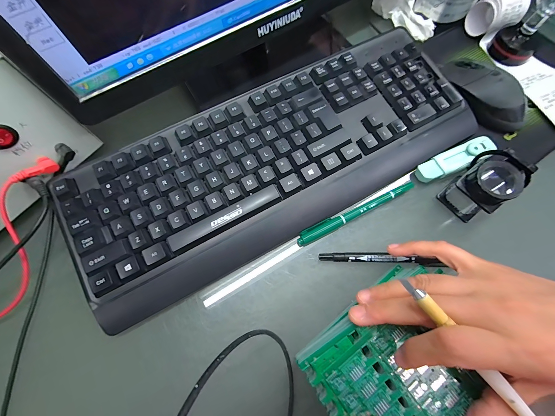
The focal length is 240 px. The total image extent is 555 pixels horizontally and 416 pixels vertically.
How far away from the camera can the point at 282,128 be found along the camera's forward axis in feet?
0.835

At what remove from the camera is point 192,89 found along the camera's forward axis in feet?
1.039

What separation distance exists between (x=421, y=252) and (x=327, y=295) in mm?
92

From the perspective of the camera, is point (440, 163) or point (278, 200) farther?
point (440, 163)

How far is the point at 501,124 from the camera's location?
28.3cm

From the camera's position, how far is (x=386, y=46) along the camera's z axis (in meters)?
0.294

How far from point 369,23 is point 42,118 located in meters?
0.424

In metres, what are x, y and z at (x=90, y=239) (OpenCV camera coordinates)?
(-0.167, 0.028, 0.217)

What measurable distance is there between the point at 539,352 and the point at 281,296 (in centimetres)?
17.2

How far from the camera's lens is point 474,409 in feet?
0.534

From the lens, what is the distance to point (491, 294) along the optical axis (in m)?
0.159

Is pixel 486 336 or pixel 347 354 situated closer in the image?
pixel 486 336

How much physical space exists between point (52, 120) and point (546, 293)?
41.7 cm

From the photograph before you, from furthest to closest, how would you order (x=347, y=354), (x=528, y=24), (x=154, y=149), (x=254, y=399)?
(x=528, y=24)
(x=154, y=149)
(x=254, y=399)
(x=347, y=354)

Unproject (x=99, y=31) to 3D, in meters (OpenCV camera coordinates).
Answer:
(-0.297, -0.294, 0.404)

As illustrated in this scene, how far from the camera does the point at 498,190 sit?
23.4 centimetres

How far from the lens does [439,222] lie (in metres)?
0.260

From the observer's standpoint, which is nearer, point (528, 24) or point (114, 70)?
point (114, 70)

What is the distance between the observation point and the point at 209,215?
0.230 meters

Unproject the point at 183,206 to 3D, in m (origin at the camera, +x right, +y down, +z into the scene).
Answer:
(-0.089, -0.001, 0.230)

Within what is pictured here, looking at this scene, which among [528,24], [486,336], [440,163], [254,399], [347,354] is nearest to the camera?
[486,336]

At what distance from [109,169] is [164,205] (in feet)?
0.219

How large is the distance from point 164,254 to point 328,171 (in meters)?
0.174
